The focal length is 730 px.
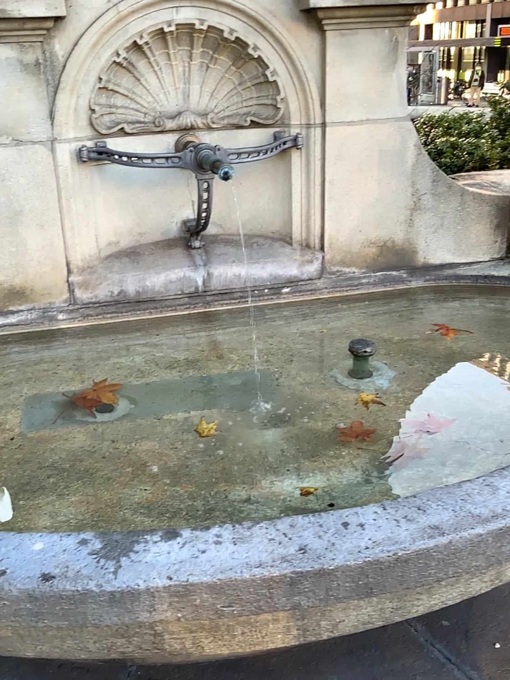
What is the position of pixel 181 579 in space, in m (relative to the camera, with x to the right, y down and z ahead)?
(-0.12, 0.40, 1.24)

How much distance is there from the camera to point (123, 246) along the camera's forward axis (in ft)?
8.34

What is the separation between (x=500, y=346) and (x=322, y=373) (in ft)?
2.41

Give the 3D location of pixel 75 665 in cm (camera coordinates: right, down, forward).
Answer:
(-50, 90, 204)

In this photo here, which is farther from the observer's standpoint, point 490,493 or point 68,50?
point 68,50

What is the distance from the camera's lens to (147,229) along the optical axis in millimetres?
2567

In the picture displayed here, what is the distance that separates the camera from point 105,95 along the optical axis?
7.73 feet

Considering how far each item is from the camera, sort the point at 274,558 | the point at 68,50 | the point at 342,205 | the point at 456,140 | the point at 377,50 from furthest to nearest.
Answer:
the point at 456,140 > the point at 342,205 > the point at 377,50 > the point at 68,50 > the point at 274,558

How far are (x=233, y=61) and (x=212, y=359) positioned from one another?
105 cm

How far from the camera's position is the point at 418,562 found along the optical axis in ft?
4.34

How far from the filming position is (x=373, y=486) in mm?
1508

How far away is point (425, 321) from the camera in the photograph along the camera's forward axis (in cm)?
286

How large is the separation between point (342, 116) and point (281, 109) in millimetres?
213

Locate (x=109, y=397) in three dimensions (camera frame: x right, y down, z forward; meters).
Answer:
(-0.52, 0.21, 2.61)

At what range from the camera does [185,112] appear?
2.47 m

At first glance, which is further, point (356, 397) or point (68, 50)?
point (68, 50)

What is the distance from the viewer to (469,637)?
6.96 ft

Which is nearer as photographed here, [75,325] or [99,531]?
[99,531]

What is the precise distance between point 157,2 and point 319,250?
100 centimetres

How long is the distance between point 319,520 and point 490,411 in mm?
677

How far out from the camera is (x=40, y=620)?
1.29 metres

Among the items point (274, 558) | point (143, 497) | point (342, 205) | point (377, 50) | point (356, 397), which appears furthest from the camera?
point (342, 205)

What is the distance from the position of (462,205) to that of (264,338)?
89cm
